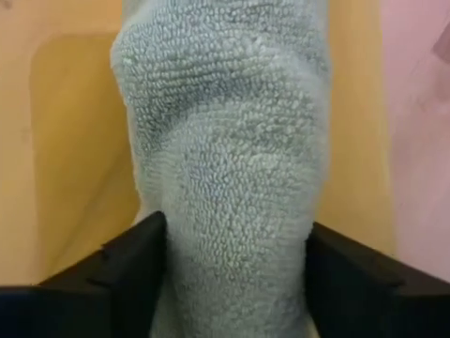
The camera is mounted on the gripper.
Q: What planar nudge makes the fingers point straight at the light green towel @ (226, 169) in inches?
A: left by 0.1 inches; up by 1.1 inches
Q: How far away from the viewer does the light green towel sit in inches?
A: 3.3 inches
